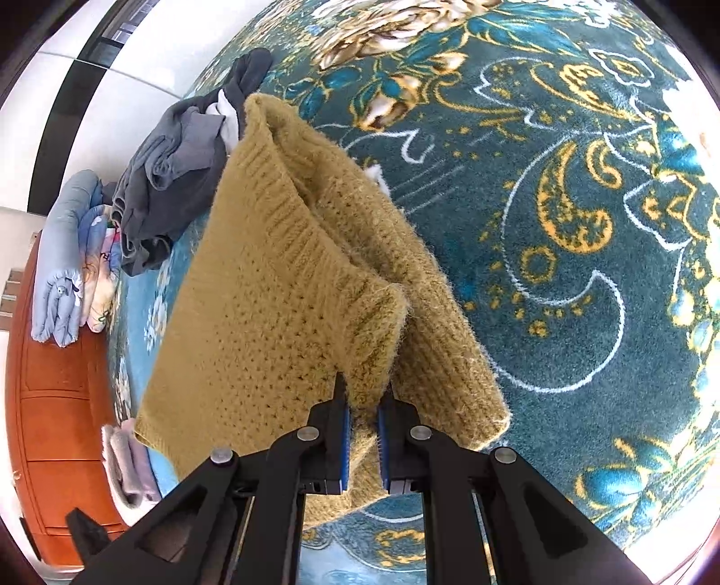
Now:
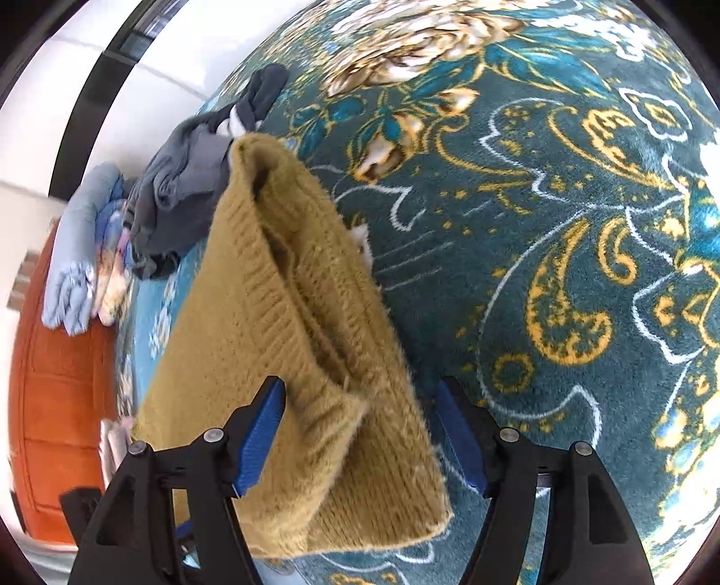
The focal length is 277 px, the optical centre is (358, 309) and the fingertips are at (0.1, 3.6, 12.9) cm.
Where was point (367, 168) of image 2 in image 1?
[372, 120]
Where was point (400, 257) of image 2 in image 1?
[416, 184]
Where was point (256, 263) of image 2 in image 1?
[280, 199]
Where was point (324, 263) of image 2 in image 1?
[347, 193]
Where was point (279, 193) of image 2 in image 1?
[289, 148]
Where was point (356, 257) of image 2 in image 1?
[376, 187]
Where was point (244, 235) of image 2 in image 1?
[265, 176]
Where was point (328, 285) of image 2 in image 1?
[354, 210]
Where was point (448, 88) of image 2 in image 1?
[439, 53]
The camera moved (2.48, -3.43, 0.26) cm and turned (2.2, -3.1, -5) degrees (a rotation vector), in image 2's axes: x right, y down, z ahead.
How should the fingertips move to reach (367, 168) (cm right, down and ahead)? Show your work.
Match in image 1: (372, 120)
Lens distortion: too large to triangulate
Depth by eye ≈ 16.5 cm
Right of the camera ≈ 0.6 cm
Down from the camera ≈ -9.3 cm
Offset = (right, down, depth) - fingertips = (0.6, -9.3, 16.5) - (0.1, 3.6, 12.9) = (0.5, -12.9, 3.6) cm
If I closed now, would that point be between the fingertips? no
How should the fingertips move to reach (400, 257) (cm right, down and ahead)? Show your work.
Match in image 1: (416, 184)
Lens distortion: too large to triangulate
Depth by eye ≈ 13.8 cm
Right of the camera = (x - centre x) × depth / focal length = (400 - 358) × 13.8 / 277 = 2.1 cm
Down from the camera = (y - centre y) × depth / focal length = (257 - 309) × 13.8 / 277 = -2.6 cm
Offset = (right, down, depth) - fingertips = (2.1, -2.6, 13.8) - (0.1, 3.6, 12.9) = (2.0, -6.2, 0.9) cm
If I closed now, would that point be between the fingertips? no
